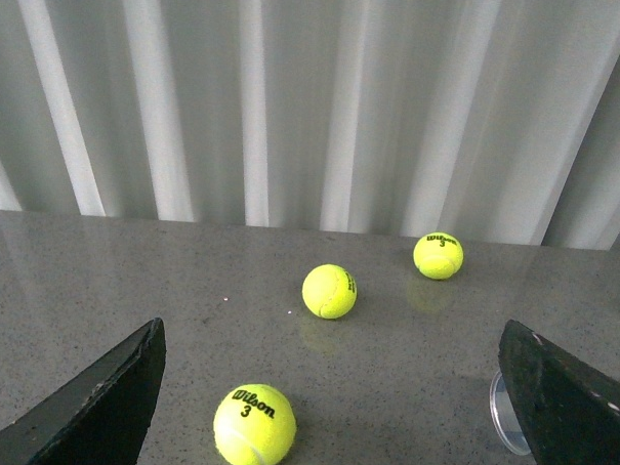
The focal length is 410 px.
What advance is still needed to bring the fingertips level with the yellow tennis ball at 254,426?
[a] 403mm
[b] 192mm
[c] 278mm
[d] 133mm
[d] 133mm
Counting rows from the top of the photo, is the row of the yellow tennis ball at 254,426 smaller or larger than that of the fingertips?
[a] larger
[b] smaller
[a] larger
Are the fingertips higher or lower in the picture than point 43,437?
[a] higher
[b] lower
[a] higher
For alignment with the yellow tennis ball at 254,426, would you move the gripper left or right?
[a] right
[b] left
[b] left
